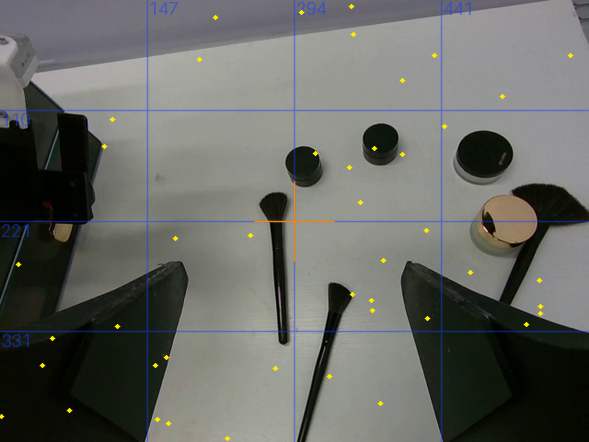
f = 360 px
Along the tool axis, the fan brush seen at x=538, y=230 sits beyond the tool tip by 17 cm.
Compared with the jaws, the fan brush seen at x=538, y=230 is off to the right.
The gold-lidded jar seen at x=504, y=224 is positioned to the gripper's right.
